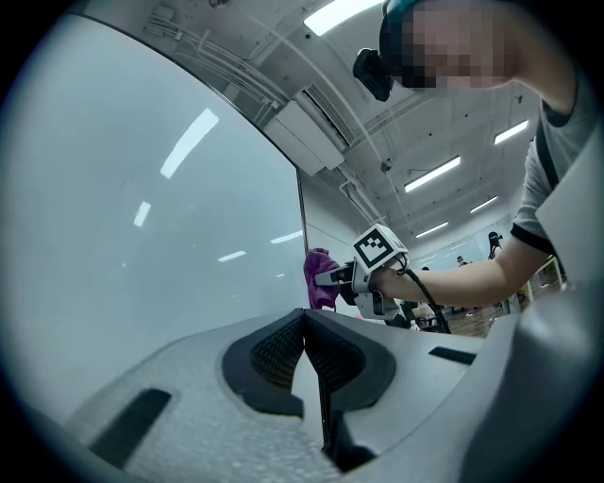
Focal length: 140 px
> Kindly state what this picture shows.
The picture shows a wide-angle indoor view of a person using a gripper device at a large, shiny white board, with a second gripper in the foreground.
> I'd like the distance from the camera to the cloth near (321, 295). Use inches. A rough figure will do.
12
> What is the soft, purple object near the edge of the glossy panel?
It appears to be a cloth.
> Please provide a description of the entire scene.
A person wearing a head-mounted device reaches toward the edge of a large, glossy white panel, using a hand-held gripper to hold a purple cloth against it. The jaws of another gripper appear in the foreground. The setting is an indoor room with a white ceiling, exposed pipes and bright strip lights.
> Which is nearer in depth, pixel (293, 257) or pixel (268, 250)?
pixel (268, 250)
